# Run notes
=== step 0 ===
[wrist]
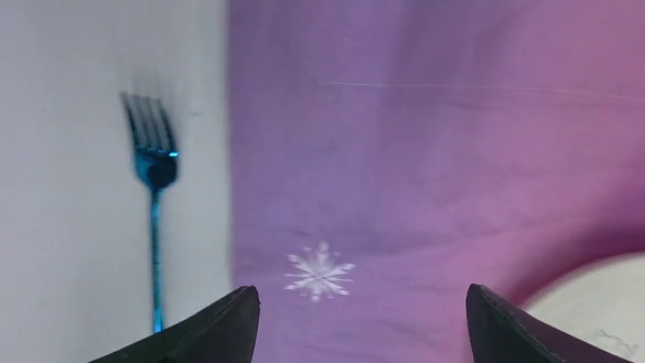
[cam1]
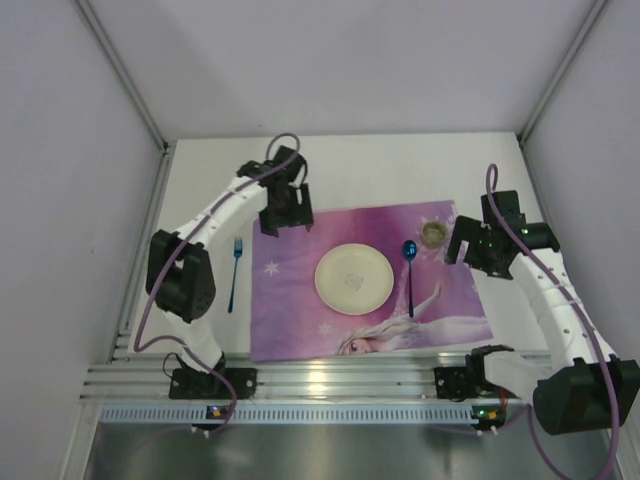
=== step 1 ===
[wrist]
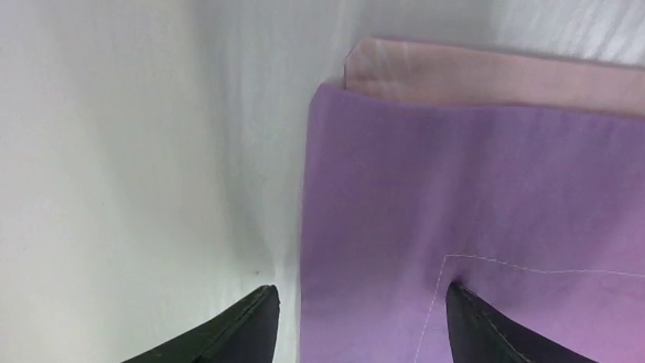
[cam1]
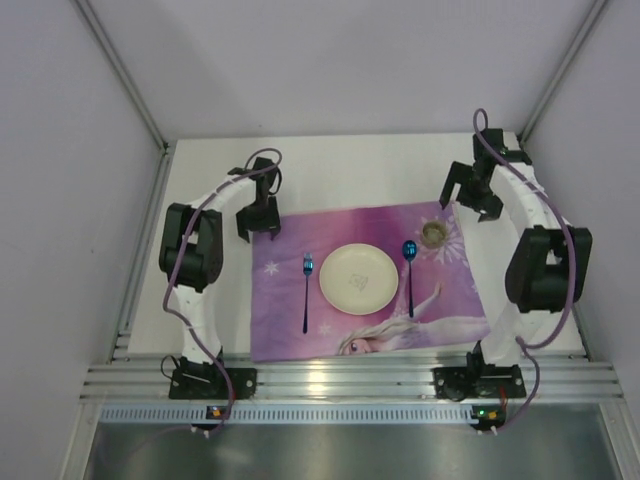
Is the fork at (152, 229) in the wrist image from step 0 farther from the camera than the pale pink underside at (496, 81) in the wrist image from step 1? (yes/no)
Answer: Yes
